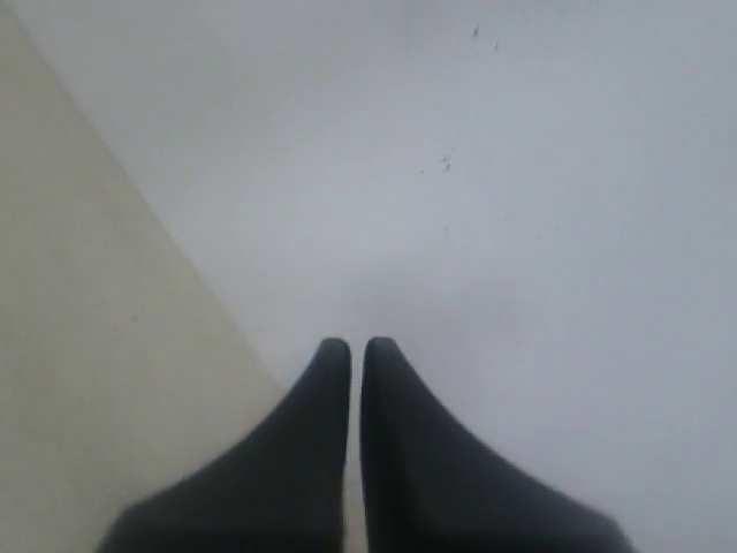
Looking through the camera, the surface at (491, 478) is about 6.7 centimeters away.
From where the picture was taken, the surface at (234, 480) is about 6.4 centimeters away.
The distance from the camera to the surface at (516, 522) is 5.5 centimeters.
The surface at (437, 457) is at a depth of 7.2 centimeters.
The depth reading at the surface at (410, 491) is 6.4 centimeters.
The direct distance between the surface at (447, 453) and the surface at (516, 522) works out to 1.9 centimeters.
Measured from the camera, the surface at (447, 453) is 7.3 centimeters away.
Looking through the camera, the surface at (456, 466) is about 7.0 centimeters away.
